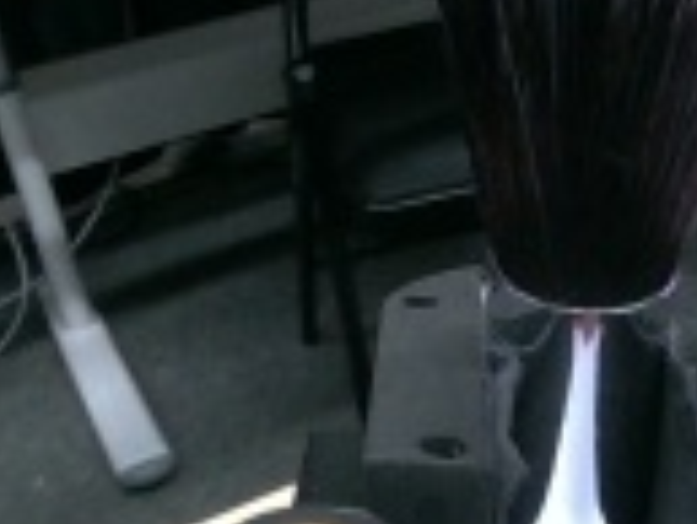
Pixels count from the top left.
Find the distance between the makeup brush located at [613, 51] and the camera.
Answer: Roughly 0.08 meters.
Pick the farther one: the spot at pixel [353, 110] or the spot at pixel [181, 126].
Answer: The spot at pixel [181, 126].
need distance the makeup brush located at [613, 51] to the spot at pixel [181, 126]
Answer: Roughly 1.63 meters.
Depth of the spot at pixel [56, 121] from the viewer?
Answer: Roughly 1.59 meters.
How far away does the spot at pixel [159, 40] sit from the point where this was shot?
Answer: Roughly 1.66 meters.
